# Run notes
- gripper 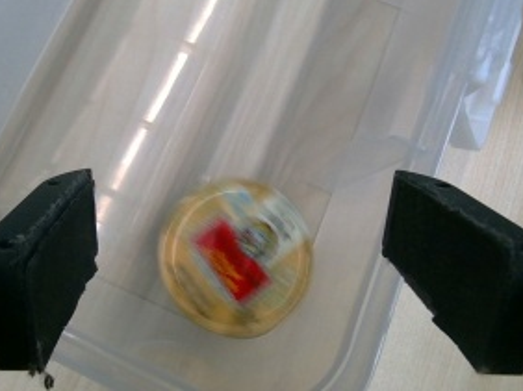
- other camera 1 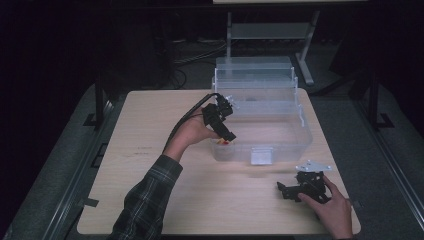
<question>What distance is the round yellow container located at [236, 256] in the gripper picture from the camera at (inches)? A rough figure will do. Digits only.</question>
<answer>7</answer>
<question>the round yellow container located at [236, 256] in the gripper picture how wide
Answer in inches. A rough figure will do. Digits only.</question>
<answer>3</answer>
